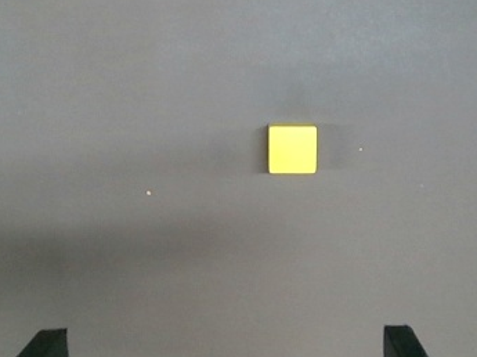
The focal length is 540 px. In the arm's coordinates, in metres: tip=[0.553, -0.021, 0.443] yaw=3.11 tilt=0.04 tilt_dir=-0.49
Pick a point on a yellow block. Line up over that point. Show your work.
Yellow block: pixel (291, 140)
Spot straight below the gripper: (262, 155)
Offset right in the image ≈ 0.031 m
Offset up in the image ≈ 0.020 m
Image right, in the arm's axes = (cos(yaw), sin(yaw)) = (cos(3.11), sin(3.11)) = (-1.000, 0.032)
Image up, in the arm's axes = (-sin(yaw), cos(yaw)) = (-0.032, -1.000)
Move = offset right × image right + offset up × image up = 0.031 × (-1.000, 0.032) + 0.020 × (-0.032, -1.000) = (-0.032, -0.019) m
Goal = tip + move = (0.553, -0.021) + (-0.032, -0.019) = (0.521, -0.040) m
Length of the move = √((-0.032)² + (-0.019)²) = 0.037 m
Lined up before the move (within 0.02 m)? 0.037 ≥ 0.02, so no
